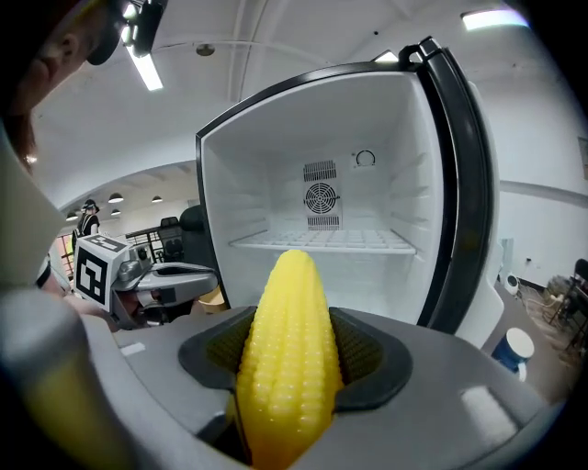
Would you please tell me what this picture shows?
A gripper holds a yellow ear of corn in front of a small, open, empty fridge in a bright indoor room, with another gripper-like device and part of a person at the left.

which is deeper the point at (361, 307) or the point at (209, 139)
the point at (361, 307)

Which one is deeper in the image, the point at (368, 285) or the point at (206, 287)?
the point at (368, 285)

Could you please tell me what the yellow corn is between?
The gripper's dark jaws

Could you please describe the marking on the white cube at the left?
It has a black-and-white square pattern, like a fiducial marker.

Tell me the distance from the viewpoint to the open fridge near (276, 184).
0.421 m

